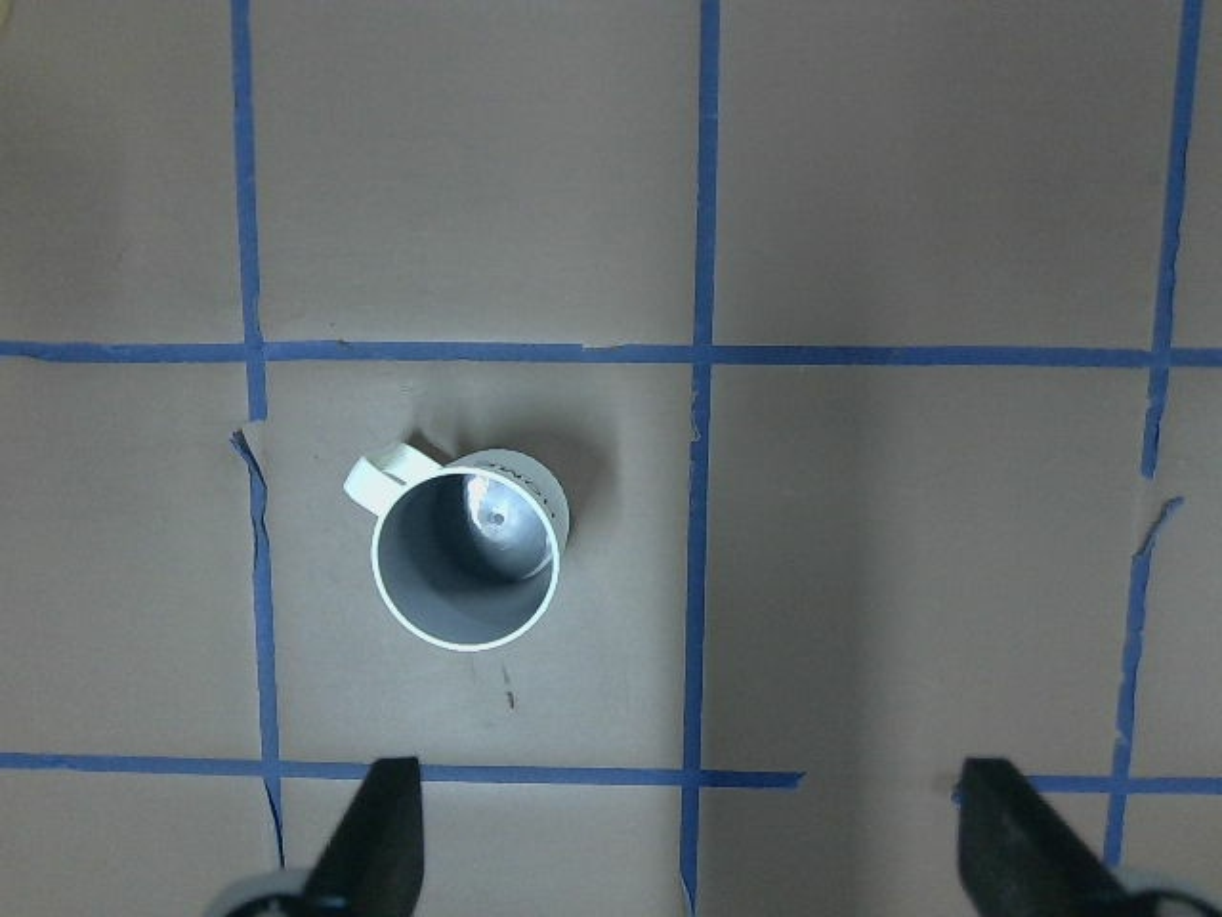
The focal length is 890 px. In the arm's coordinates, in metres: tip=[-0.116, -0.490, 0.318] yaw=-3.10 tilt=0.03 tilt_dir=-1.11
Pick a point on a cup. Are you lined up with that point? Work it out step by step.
Cup: at (468, 530)
Spot straight below the gripper: (652, 518)
Error right in the image ≈ -0.101 m
Error up in the image ≈ -0.004 m
Image right, in the arm's axes = (cos(yaw), sin(yaw)) = (cos(-3.10), sin(-3.10)) = (-0.999, -0.042)
Image up, in the arm's axes = (-sin(yaw), cos(yaw)) = (0.042, -0.999)
Move = error right × image right + error up × image up = -0.101 × (-0.999, -0.042) + (-0.004) × (0.042, -0.999) = (0.101, 0.008) m
Goal = tip + move = (-0.116, -0.490) + (0.101, 0.008) = (-0.015, -0.482) m
Length of the move = √(0.101² + 0.008²) = 0.101 m
Lined up (within 0.02 m)? 0.101 ≥ 0.02, so no
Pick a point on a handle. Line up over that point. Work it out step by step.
Handle: at (388, 472)
Spot straight below the gripper: (652, 518)
Error right in the image ≈ -0.133 m
Error up in the image ≈ 0.033 m
Image right, in the arm's axes = (cos(yaw), sin(yaw)) = (cos(-3.10), sin(-3.10)) = (-0.999, -0.042)
Image up, in the arm's axes = (-sin(yaw), cos(yaw)) = (0.042, -0.999)
Move = error right × image right + error up × image up = -0.133 × (-0.999, -0.042) + 0.033 × (0.042, -0.999) = (0.134, -0.027) m
Goal = tip + move = (-0.116, -0.490) + (0.134, -0.027) = (0.018, -0.517) m
Length of the move = √(0.134² + (-0.027)²) = 0.137 m
Lined up already (within 0.02 m)? 0.137 ≥ 0.02, so no
